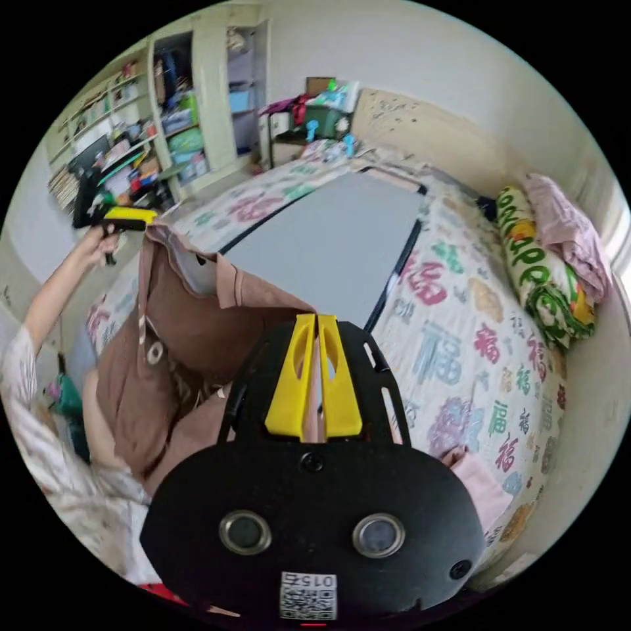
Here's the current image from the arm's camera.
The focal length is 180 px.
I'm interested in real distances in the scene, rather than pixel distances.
From point [361, 303] to point [380, 179] it is 1093 mm.
The straight-line distance between point [294, 253] and point [352, 187] is 676 mm.
Along the optical axis, point [380, 179] is offset behind point [264, 194] by 152 mm.
The distance between the lens and point [426, 344] is 499 mm.
Point [264, 194] and point [426, 344] sit about 1057 mm from each other.
From the look of it, point [361, 303] is 538 mm from the camera.
